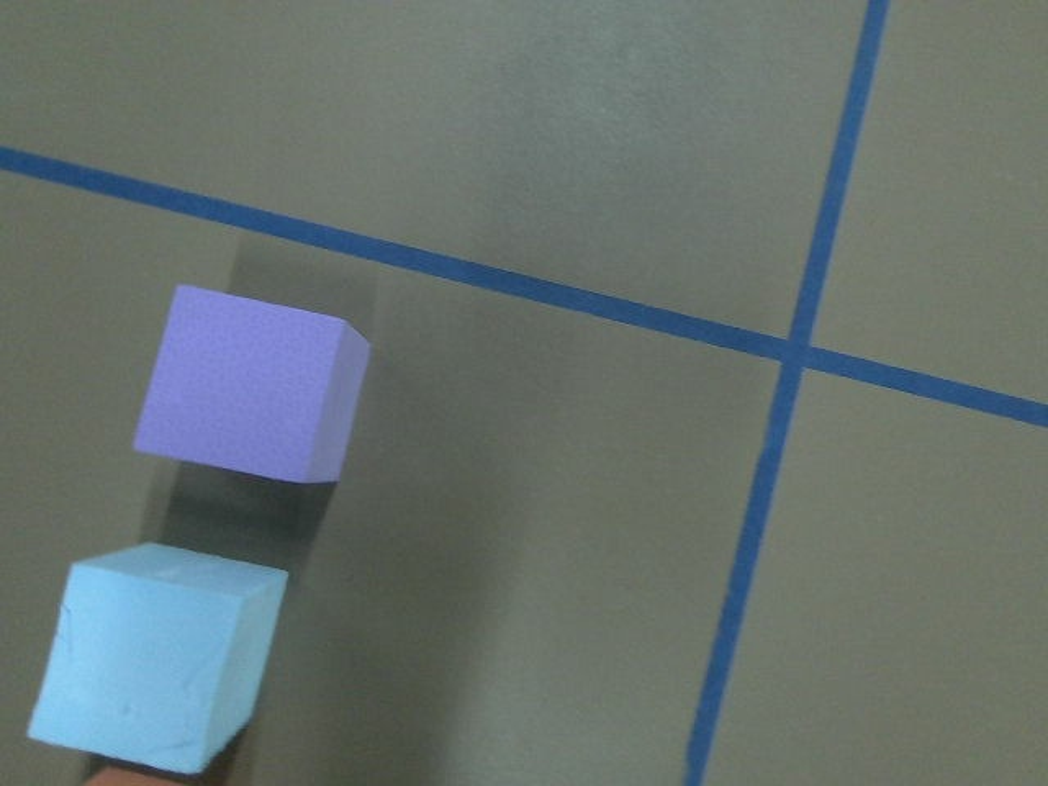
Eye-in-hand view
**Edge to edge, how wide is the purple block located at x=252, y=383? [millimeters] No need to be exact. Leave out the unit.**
76

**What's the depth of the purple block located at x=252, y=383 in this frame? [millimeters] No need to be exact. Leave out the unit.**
265

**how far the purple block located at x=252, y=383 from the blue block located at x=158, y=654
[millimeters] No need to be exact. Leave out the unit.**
99

